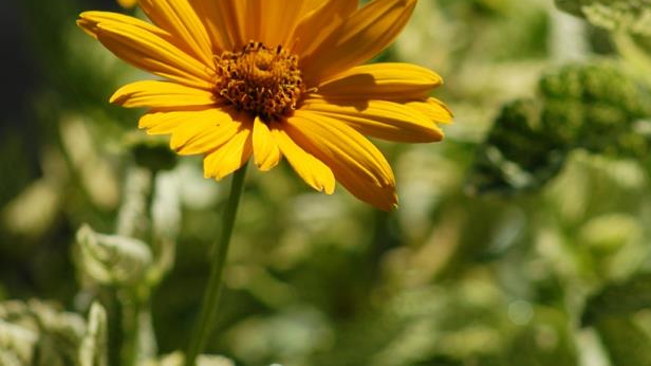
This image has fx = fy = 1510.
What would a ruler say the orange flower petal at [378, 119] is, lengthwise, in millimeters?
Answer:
Approximately 26 millimeters
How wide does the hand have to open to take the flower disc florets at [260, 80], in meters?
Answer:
Approximately 0.017 meters
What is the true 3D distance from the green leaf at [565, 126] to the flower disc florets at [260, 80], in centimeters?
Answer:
Approximately 6.8 centimeters
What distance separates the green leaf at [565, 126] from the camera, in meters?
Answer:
Approximately 0.307 meters
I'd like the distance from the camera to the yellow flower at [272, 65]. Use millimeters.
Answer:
Approximately 282 millimeters
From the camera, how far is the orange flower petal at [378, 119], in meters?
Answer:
Approximately 0.269 meters
